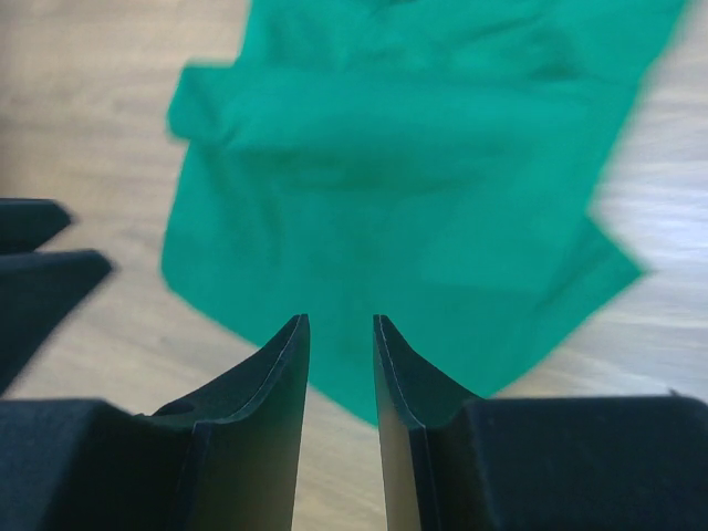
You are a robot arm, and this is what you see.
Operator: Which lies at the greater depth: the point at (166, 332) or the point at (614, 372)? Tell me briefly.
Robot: The point at (166, 332), it's more distant.
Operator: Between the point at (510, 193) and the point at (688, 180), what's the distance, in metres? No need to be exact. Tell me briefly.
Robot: Around 0.08 meters.
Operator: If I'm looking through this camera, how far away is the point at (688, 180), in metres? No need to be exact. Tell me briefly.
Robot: Somewhere near 0.19 meters.
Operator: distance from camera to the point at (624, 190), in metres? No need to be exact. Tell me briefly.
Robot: It's roughly 0.20 meters from the lens.
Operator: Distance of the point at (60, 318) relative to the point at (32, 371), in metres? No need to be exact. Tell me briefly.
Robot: Just about 0.31 meters.
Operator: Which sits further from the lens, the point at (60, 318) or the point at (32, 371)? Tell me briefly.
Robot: It would be the point at (32, 371).
